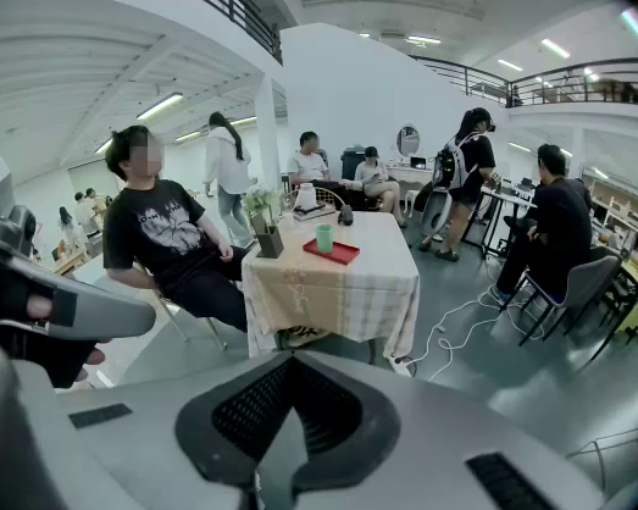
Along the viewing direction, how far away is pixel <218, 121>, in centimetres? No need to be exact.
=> 126 centimeters.
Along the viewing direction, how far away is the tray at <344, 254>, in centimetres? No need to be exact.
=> 63 centimeters.
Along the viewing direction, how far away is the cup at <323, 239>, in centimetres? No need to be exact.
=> 63 centimeters.
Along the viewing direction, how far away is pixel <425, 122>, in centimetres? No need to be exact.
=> 258 centimeters.
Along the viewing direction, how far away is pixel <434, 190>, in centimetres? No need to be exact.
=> 155 centimeters.
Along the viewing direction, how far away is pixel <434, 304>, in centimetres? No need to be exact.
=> 118 centimeters.
